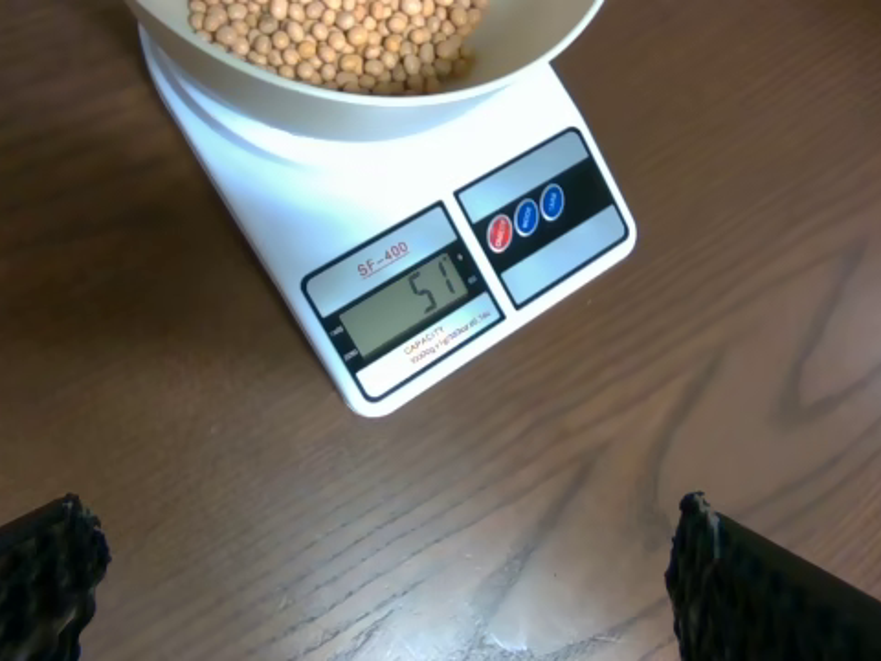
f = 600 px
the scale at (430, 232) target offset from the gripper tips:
Right by 1.6 centimetres, up by 0.3 centimetres, forward by 16.1 centimetres.
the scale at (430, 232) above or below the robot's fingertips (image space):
Above.
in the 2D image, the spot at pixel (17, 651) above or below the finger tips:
Below.
